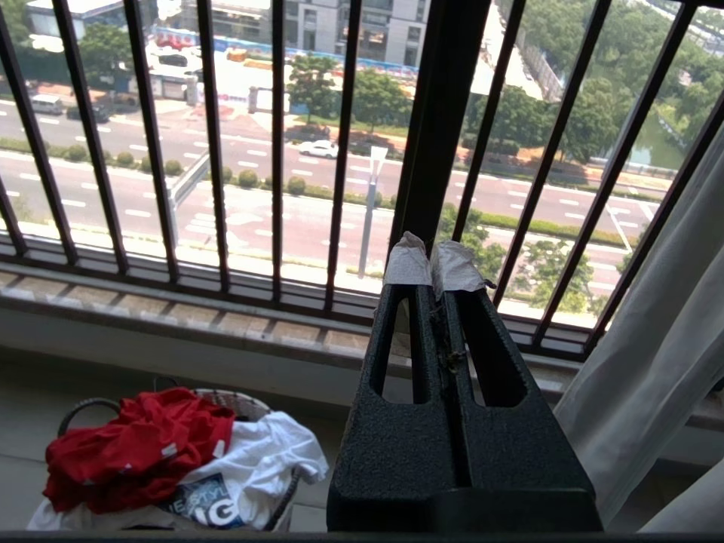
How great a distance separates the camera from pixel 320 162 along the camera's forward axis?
3.355ft

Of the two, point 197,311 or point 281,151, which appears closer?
point 281,151

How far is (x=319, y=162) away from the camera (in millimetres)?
1023

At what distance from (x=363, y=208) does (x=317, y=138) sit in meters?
0.19

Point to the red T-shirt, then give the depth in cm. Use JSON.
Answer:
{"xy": [130, 446], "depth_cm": 81.7}

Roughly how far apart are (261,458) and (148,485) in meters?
0.18

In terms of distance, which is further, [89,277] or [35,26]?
[89,277]

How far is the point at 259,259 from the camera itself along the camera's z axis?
1234mm

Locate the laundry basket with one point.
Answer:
[247,404]

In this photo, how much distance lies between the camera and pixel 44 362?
1.36 metres

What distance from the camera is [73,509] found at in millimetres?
822

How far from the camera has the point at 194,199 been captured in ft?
3.75

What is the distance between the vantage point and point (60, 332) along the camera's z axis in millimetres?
1335

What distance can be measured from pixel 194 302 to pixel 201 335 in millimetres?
90

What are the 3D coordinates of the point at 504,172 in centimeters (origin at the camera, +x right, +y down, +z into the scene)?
(28.4, -19.6, 95.2)

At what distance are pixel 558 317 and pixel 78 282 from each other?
1.23 metres

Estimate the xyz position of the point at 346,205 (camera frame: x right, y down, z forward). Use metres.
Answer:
(-0.033, -0.147, 1.092)

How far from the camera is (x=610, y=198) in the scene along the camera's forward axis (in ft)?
3.10

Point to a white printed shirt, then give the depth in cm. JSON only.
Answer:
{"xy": [251, 459], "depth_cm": 84.2}

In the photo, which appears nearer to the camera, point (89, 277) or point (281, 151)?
point (281, 151)
